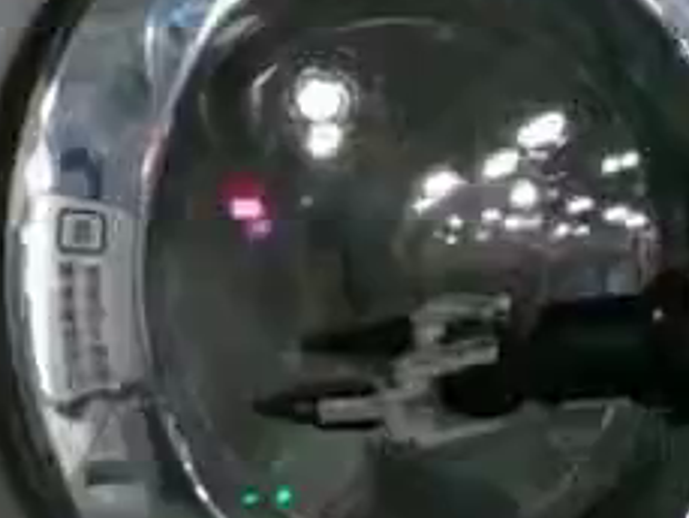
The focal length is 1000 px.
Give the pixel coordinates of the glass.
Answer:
(419, 239)

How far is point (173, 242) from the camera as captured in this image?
57.0 cm

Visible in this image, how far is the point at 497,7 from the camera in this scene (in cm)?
65.7

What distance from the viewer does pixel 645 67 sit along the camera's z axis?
674mm

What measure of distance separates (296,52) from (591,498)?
13.41 inches

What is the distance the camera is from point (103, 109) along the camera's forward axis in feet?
1.692

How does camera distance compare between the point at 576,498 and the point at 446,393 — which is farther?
the point at 576,498

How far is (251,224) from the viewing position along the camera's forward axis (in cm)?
59.9

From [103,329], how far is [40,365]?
0.037 metres

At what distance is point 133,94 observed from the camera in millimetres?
524

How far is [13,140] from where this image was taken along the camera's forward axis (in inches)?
21.51

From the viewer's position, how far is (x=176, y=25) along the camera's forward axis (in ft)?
1.779

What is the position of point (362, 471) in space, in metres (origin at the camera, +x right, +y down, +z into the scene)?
(0.010, 0.130, 0.604)

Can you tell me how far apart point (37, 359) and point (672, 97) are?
0.437m

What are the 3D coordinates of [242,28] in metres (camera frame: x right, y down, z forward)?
(-0.061, -0.132, 0.586)

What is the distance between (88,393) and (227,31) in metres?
0.222
